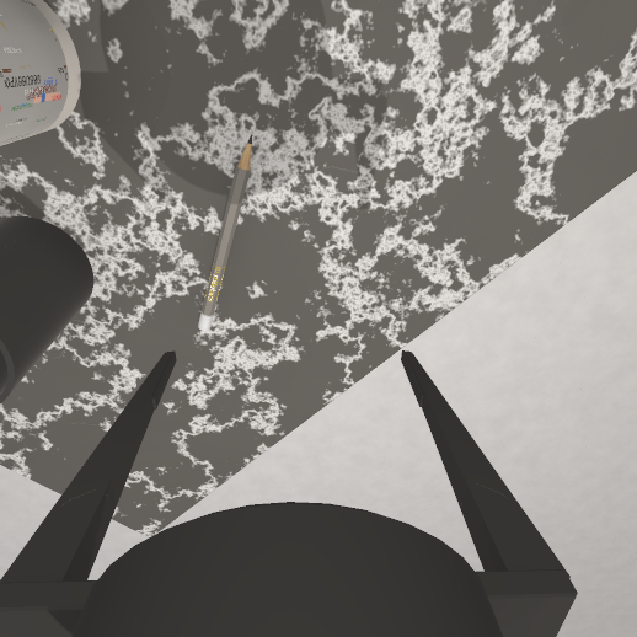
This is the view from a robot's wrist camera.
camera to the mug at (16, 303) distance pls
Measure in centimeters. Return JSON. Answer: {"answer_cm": 20.9}
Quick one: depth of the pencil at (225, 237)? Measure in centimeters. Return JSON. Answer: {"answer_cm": 26.5}
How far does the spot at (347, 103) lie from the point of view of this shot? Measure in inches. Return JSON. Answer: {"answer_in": 9.4}
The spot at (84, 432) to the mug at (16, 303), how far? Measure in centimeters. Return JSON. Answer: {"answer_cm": 17.8}
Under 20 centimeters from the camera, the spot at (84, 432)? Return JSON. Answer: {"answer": false}
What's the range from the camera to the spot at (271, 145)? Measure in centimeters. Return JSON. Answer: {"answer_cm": 24.7}
